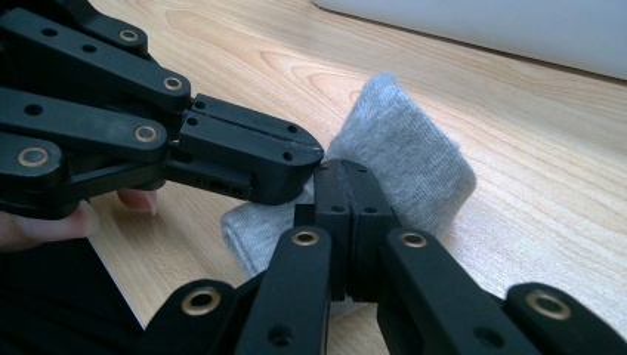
Question: Depth estimate for the spot at (114, 59), please. Answer in a sentence.
Answer: From the lens, the spot at (114, 59) is about 3.5 inches away.

Question: Are the camera and the spot at (121, 93) less than 1.9 inches apart? (yes/no)
Answer: no

Question: How far are the spot at (226, 224) and the spot at (309, 170) from each other? Answer in a sentence.
Answer: The vector from the spot at (226, 224) to the spot at (309, 170) has a length of 1.2 inches.

Question: If I drew a straight line from the spot at (232, 201) to the spot at (114, 59), how long would it be? Answer in a sentence.
Answer: Going straight from the spot at (232, 201) to the spot at (114, 59) covers 2.9 inches.

